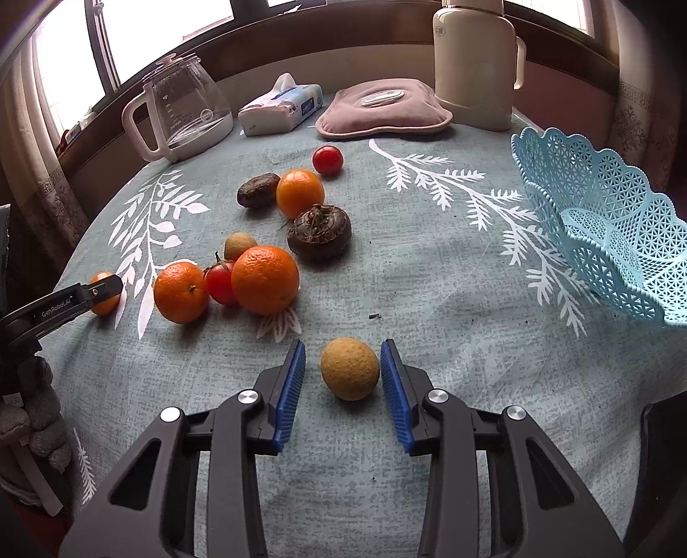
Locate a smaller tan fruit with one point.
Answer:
[239, 246]

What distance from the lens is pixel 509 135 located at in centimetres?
26.0

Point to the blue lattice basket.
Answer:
(601, 215)

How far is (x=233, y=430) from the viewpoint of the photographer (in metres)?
0.060

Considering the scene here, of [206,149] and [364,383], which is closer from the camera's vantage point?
[364,383]

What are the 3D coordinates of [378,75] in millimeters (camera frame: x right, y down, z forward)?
(83, -445, 438)

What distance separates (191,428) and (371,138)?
301 millimetres

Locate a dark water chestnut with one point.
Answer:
(320, 234)

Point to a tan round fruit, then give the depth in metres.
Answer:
(350, 369), 0.104 metres

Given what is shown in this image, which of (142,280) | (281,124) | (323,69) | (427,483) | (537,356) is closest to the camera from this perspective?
(427,483)

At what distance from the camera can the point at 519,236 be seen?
0.158m

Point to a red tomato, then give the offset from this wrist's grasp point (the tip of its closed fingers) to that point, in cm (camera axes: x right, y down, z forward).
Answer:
(327, 160), offset (-1.3, -14.9, 9.8)

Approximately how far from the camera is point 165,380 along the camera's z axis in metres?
0.130

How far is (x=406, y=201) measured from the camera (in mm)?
195

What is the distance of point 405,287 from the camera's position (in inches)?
5.87

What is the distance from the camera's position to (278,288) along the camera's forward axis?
0.440 ft

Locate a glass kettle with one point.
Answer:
(185, 107)

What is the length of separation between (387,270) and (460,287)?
45 mm

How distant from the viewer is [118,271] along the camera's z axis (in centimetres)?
21.3

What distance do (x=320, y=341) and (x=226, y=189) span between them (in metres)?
0.215

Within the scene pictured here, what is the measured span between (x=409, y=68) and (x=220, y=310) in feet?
1.932

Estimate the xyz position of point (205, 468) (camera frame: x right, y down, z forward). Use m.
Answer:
(-0.068, 0.094, 0.095)

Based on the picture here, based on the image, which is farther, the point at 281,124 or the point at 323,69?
the point at 323,69
